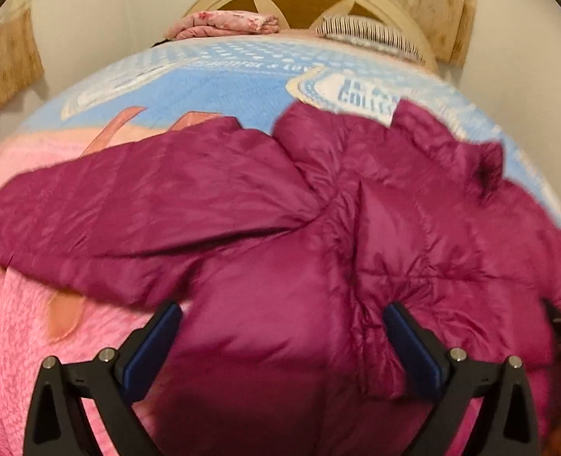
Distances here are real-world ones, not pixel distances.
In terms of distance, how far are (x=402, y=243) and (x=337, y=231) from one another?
0.036 metres

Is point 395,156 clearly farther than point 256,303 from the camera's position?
Yes

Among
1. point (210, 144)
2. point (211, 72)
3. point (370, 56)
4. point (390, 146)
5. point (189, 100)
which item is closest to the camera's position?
point (210, 144)

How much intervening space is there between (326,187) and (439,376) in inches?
3.99

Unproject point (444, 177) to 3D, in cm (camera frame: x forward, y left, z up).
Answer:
(16.6, -13.9, 4.3)

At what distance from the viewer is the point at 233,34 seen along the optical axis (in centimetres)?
79.0

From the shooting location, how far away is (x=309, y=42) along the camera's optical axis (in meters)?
0.712

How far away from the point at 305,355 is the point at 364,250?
0.170ft

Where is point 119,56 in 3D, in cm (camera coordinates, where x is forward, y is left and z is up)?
(116.8, 123.9, 133.4)

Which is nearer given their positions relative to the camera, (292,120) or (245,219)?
(245,219)

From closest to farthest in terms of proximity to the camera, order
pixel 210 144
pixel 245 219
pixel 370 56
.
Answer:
1. pixel 245 219
2. pixel 210 144
3. pixel 370 56

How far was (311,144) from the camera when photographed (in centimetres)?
14.2

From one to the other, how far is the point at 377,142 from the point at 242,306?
0.492 ft

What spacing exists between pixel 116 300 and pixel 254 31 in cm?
114.0

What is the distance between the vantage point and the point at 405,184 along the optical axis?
141 millimetres

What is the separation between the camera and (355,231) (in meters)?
0.108

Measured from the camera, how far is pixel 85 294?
0.086 metres

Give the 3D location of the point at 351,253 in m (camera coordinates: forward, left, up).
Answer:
(0.102, -0.031, -0.011)

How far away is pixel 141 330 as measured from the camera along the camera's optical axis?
0.074 m

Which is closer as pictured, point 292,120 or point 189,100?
point 292,120

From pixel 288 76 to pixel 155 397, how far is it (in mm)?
419

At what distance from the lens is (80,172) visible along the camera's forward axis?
0.147 m

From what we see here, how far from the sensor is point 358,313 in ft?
0.287
